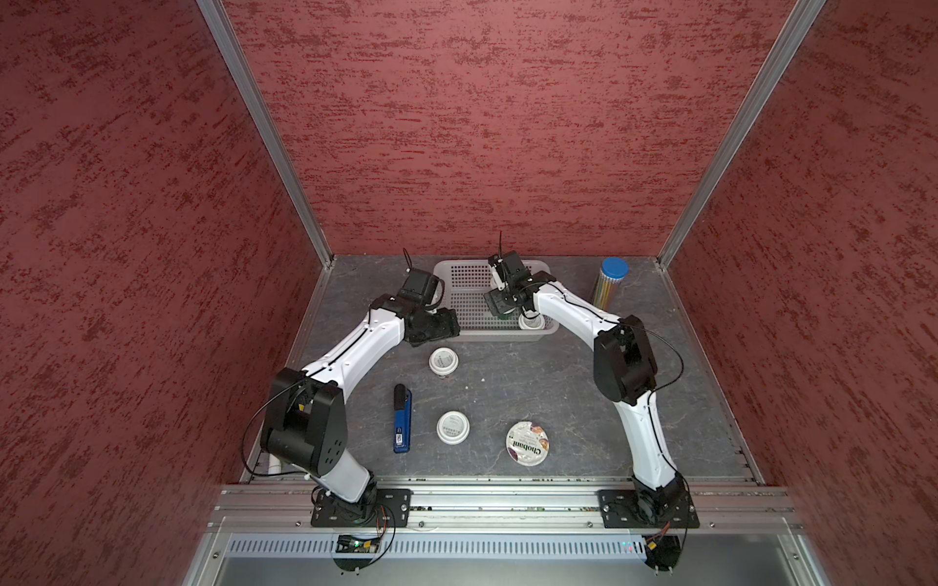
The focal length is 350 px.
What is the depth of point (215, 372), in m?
0.753
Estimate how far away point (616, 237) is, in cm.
120.4
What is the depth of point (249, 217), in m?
0.858
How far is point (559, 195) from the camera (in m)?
1.077
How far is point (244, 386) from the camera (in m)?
0.845
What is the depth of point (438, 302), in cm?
76.7
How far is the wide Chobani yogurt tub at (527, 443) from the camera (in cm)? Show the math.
Endpoints: (505, 443), (549, 443)
Real size ≈ 9.8 cm
Apparent size = 549 - 505 = 44 px
Distance = focal length × real size / apparent size = 350 × 9.8 / 44 = 78.0 cm
